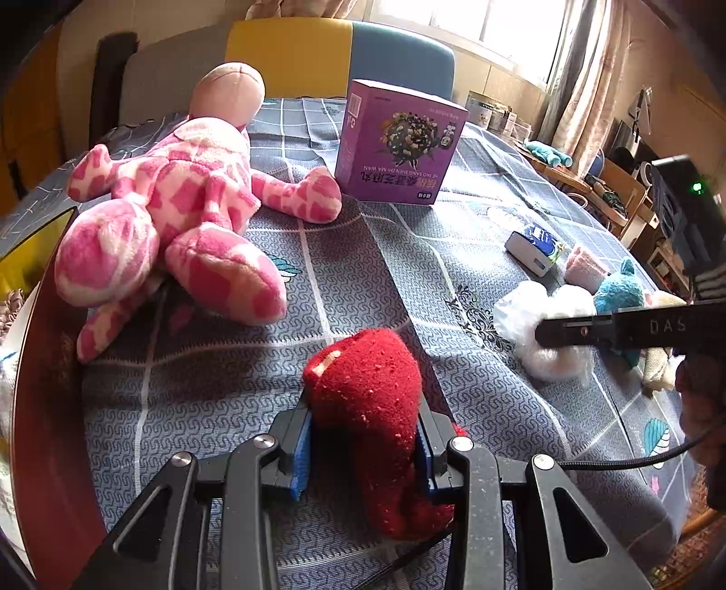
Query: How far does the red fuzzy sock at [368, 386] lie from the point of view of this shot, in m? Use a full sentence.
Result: The red fuzzy sock at [368, 386] is at a depth of 0.088 meters.
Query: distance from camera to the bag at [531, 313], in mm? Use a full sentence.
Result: In this image, the depth of the bag at [531, 313] is roughly 151 millimeters.
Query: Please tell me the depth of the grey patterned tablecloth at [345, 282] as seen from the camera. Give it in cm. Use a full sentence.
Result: The distance between the lens and the grey patterned tablecloth at [345, 282] is 17.3 centimeters.
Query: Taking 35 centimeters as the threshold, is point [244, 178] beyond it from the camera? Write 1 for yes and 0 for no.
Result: 0
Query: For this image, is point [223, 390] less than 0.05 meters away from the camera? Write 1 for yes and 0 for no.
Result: 0
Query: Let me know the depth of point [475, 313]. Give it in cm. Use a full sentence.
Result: Along the camera's viewing axis, point [475, 313] is 17.8 centimeters out.
